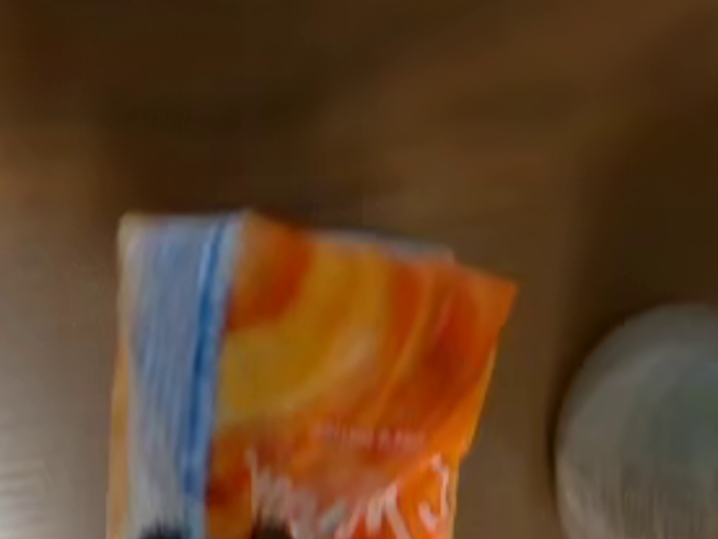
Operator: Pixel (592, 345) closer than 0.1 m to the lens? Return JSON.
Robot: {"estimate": false}
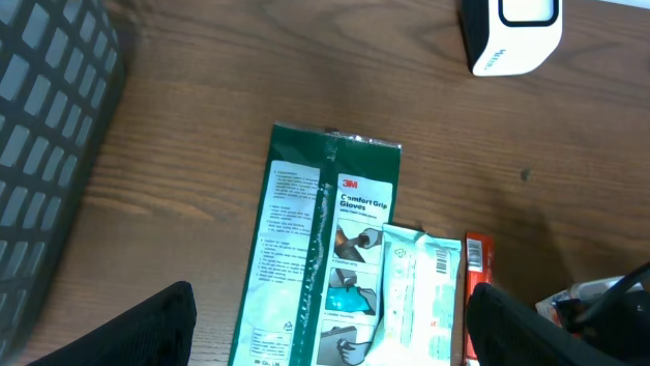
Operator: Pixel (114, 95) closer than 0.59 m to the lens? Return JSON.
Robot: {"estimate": true}
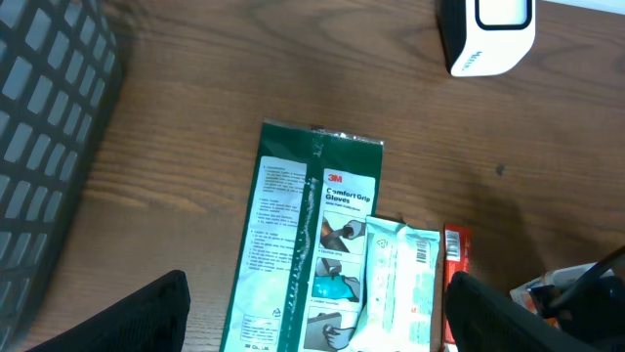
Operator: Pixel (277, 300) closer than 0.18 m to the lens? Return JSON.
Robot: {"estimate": false}
